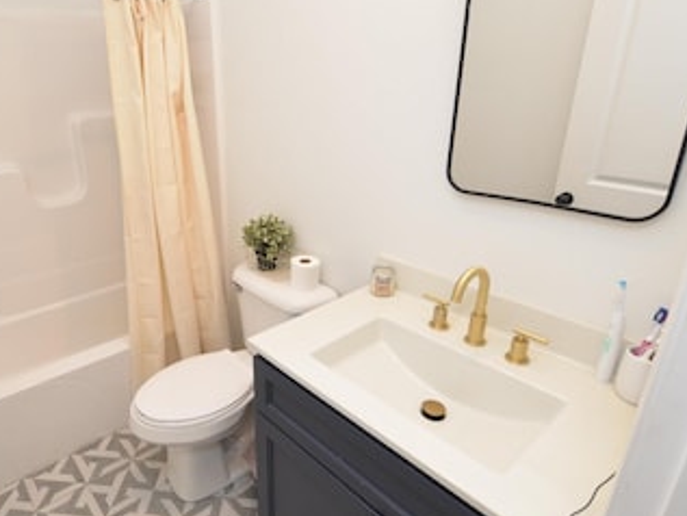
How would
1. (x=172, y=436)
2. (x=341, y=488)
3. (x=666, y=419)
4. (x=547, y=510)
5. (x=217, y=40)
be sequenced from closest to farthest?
(x=666, y=419)
(x=547, y=510)
(x=341, y=488)
(x=172, y=436)
(x=217, y=40)

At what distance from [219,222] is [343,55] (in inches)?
36.8

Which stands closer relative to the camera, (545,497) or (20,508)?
(545,497)

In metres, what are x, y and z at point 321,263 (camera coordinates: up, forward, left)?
(-0.02, 1.64, 0.11)

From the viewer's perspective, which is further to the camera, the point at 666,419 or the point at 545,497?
the point at 545,497

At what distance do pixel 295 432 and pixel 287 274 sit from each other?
67 cm

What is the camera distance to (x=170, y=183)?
66.2 inches

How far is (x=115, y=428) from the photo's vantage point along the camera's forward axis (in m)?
1.89

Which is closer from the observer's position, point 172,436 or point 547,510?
point 547,510

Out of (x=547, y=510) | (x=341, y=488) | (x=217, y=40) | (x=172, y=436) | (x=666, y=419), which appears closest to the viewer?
(x=666, y=419)

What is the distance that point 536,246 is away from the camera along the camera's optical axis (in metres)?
1.22

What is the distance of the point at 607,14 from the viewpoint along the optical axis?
40.3 inches

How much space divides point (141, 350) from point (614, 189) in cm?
167

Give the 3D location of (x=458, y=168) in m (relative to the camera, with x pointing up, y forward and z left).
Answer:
(0.24, 1.27, -0.26)

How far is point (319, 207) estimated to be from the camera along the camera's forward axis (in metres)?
1.59

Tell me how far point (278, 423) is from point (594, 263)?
0.82 metres

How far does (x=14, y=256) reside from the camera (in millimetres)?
1865

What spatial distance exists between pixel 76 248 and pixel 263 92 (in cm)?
131

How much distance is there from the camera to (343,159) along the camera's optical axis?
1.48 m

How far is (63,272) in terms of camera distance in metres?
2.06

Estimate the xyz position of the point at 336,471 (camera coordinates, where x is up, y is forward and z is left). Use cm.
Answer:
(-48, 105, 4)

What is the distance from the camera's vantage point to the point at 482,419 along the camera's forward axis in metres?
1.17

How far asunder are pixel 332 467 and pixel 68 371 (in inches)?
48.9
